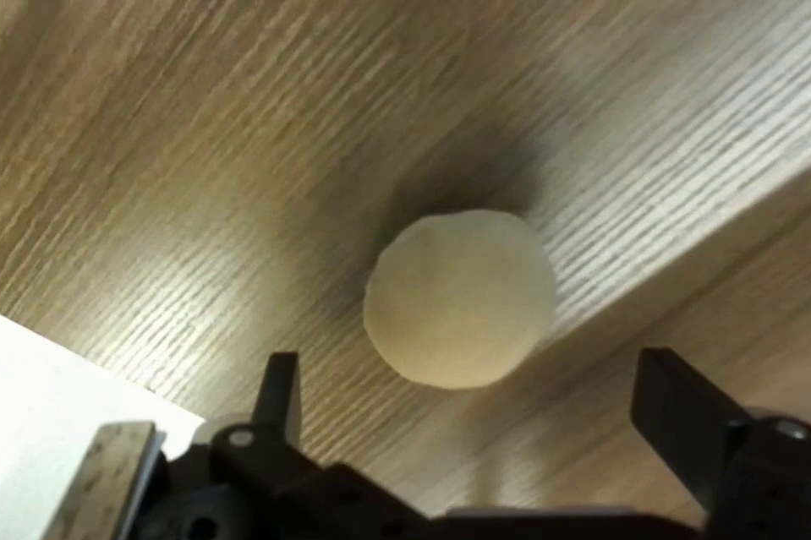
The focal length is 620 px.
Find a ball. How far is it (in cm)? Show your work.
Location: (460, 301)
Edge pixels: (362, 314), (557, 287)
Size in pixels = sqrt((557 - 362)^2 + (314 - 287)^2) = 197 px
Real size ≈ 5.1 cm
Depth = focal length * real size / size in pixels = 620 * 5.1 / 197 = 16.1 cm
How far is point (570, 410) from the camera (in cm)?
23.1
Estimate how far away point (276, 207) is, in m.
0.176
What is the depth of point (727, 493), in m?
0.092
